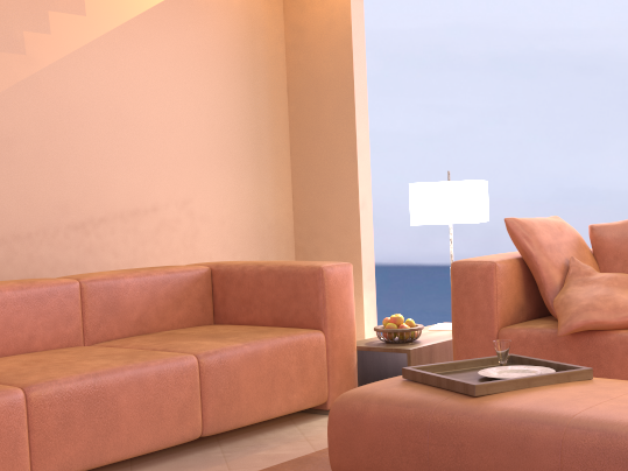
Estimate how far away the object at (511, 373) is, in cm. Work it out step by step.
Endpoints: (478, 373), (554, 370)
Real size ≈ 23.9 cm
Size in pixels = sqrt((554 - 478)^2 + (373 - 370)^2) = 76 px
Focal length ≈ 1030 px
Distance = focal length * real size / size in pixels = 1030 * 23.9 / 76 = 323.9 cm
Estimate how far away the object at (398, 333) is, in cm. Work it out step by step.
Endpoints: (373, 330), (423, 329)
Real size ≈ 23.4 cm
Size in pixels = sqrt((423 - 373)^2 + (330 - 329)^2) = 50 px
Distance = focal length * real size / size in pixels = 1030 * 23.4 / 50 = 482.0 cm
